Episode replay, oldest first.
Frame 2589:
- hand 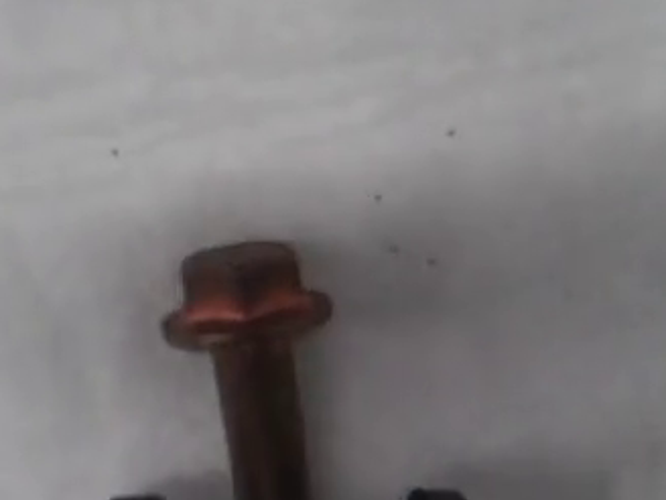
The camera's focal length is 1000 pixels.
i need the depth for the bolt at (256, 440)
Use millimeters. 122
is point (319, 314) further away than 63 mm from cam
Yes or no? yes
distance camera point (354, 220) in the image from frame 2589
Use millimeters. 131
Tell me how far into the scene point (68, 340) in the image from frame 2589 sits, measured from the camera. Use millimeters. 128
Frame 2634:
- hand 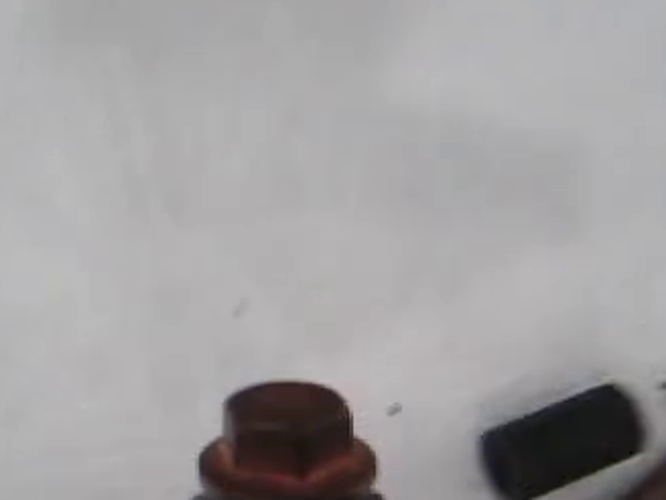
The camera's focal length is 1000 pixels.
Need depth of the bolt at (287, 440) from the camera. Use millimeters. 101
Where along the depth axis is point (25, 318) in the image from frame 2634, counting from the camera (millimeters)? 244
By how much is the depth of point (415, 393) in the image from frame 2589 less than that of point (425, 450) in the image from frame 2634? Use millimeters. 135
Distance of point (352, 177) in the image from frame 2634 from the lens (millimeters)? 270
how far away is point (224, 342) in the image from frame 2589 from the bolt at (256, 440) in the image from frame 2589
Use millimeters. 13
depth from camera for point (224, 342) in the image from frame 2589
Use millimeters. 119
